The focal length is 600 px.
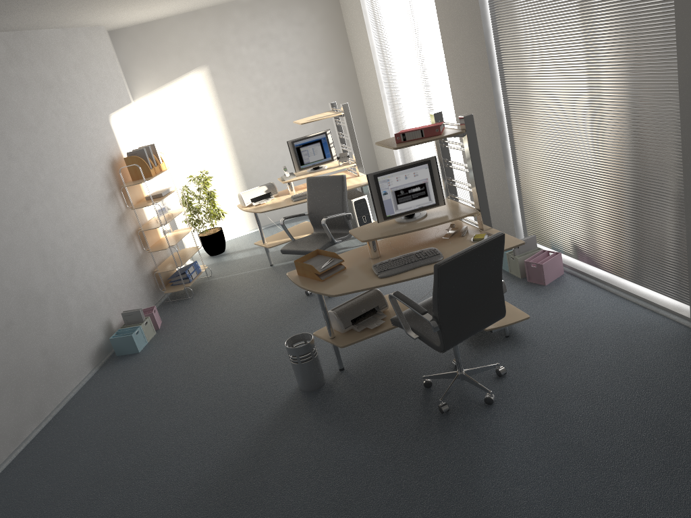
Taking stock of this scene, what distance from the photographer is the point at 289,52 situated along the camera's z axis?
8083 millimetres

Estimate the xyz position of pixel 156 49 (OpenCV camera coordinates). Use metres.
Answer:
(-2.40, -2.66, 7.59)

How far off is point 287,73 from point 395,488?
6.31 metres

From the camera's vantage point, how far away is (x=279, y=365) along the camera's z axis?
4748mm

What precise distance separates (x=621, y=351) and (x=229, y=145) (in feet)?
19.3

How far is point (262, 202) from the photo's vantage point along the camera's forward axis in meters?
6.83

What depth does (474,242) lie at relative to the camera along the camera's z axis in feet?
13.6

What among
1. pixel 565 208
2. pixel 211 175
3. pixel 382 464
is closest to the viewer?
pixel 382 464

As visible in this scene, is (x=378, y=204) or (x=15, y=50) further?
(x=15, y=50)

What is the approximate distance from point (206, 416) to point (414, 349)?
1.60 metres

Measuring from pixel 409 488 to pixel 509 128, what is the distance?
11.0 ft

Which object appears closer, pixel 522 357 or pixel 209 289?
pixel 522 357

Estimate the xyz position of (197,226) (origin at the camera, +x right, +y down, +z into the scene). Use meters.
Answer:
(-2.06, -0.45, 8.34)

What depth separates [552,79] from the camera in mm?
4496

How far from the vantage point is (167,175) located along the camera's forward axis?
316 inches

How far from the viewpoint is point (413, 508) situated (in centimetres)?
303

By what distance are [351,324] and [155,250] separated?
3024mm

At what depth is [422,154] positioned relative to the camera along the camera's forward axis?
24.1 feet

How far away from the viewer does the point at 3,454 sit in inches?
173

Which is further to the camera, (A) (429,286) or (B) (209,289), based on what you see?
(B) (209,289)

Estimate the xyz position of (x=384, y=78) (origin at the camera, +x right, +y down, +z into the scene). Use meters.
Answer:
(0.51, -2.34, 7.76)

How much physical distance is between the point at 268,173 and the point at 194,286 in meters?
2.20

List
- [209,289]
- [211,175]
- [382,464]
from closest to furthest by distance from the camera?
[382,464] < [209,289] < [211,175]
